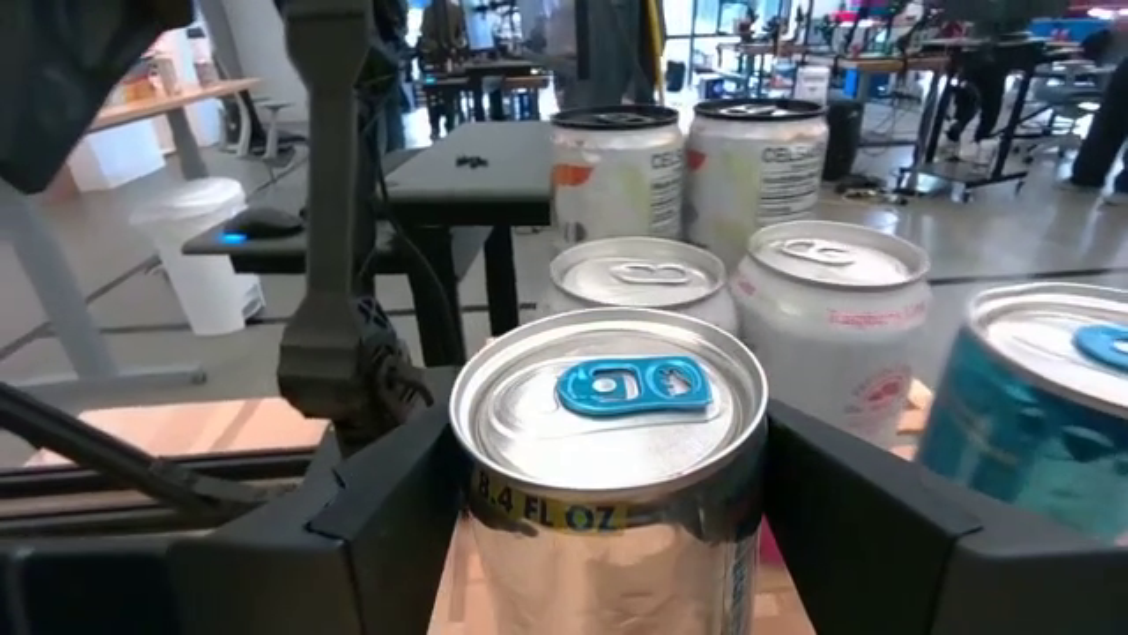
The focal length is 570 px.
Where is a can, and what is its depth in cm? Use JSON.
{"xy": [608, 403], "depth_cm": 9.1}
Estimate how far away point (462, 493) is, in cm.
9.8
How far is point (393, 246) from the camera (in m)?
0.87
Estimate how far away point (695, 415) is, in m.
0.09
